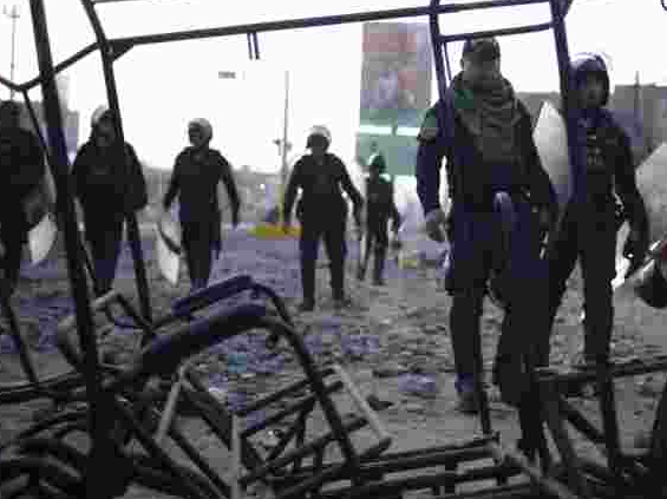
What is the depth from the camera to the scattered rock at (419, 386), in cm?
598.0
